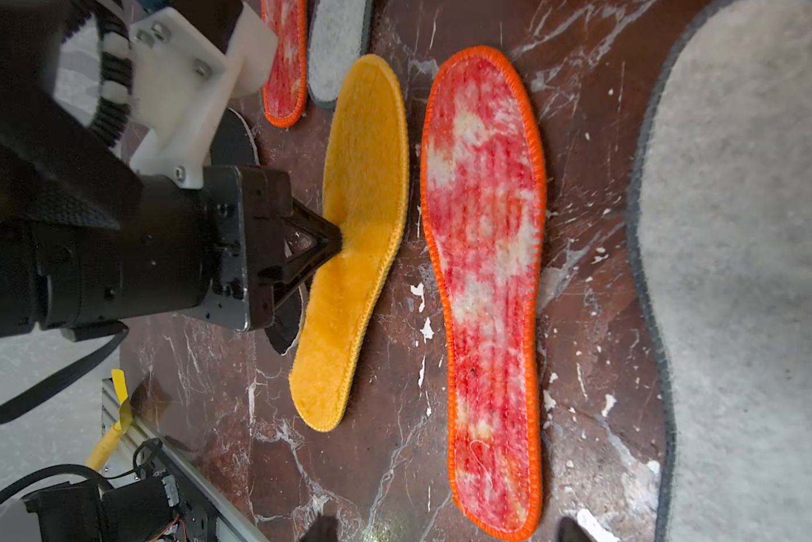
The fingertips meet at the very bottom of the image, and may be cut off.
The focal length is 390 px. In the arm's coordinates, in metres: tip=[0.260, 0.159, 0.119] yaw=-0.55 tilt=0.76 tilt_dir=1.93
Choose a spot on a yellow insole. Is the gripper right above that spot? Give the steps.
Yellow insole: at (367, 147)
Where the gripper would land: (583, 421)
Error right in the picture ≈ -0.130 m
Error up in the picture ≈ 0.142 m
Picture right, in the arm's axes = (cos(yaw), sin(yaw)) = (cos(-0.55), sin(-0.55)) = (0.853, -0.523)
Picture up, in the arm's axes = (-sin(yaw), cos(yaw)) = (0.523, 0.853)
Move = error right * picture right + error up * picture up = -0.130 * (0.853, -0.523) + 0.142 * (0.523, 0.853) = (-0.037, 0.189) m
Goal = tip + move = (0.260, 0.159) + (-0.037, 0.189) = (0.223, 0.348) m
Length of the move = sqrt((-0.037)^2 + 0.189^2) = 0.193 m
Lined up (within 0.02 m)? 0.193 >= 0.02, so no
